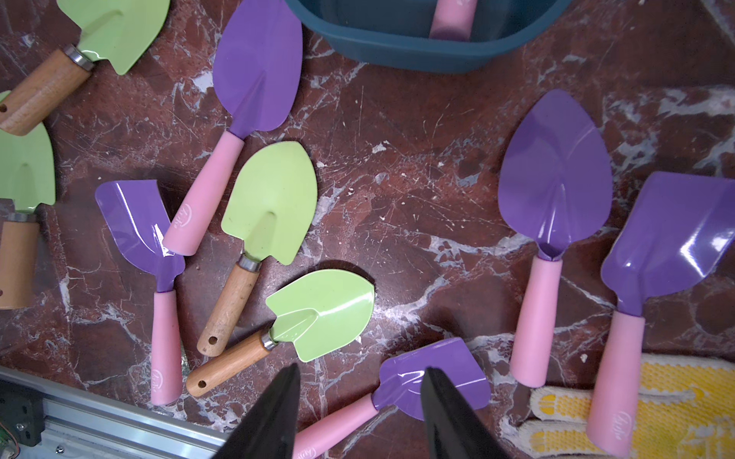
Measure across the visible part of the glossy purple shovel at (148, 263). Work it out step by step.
True size ≈ 19.0 cm
Edges: (126, 180), (182, 385)
Apparent size = √((182 − 126)² + (385 − 180)²) = 213 px
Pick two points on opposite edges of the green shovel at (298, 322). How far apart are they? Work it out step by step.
True size ≈ 18.7 cm
Edges: (192, 372), (374, 287)
Apparent size = √((374 − 192)² + (372 − 287)²) = 201 px
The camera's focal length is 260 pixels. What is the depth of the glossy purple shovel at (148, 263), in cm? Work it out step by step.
Depth = focal length × true size ÷ apparent size = 260 × 19.0 ÷ 213 = 23.2 cm
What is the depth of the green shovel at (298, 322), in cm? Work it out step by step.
Depth = focal length × true size ÷ apparent size = 260 × 18.7 ÷ 201 = 24.2 cm
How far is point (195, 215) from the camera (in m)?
0.210
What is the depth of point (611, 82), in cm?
18.4
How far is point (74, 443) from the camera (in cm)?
31.7
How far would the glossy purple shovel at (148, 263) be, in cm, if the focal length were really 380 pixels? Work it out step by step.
Depth = focal length × true size ÷ apparent size = 380 × 19.0 ÷ 213 = 33.9 cm
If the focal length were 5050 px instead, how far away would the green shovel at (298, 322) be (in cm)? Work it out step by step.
Depth = focal length × true size ÷ apparent size = 5050 × 18.7 ÷ 201 = 469.8 cm
